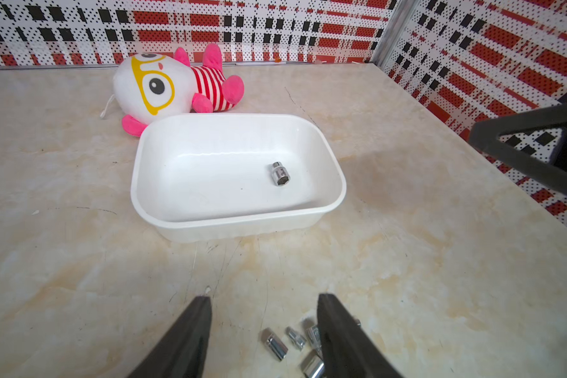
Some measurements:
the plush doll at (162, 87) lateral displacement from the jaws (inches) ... left: 5.8
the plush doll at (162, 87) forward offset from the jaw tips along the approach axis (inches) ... 11.1
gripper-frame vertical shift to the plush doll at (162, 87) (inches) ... up: 2.5
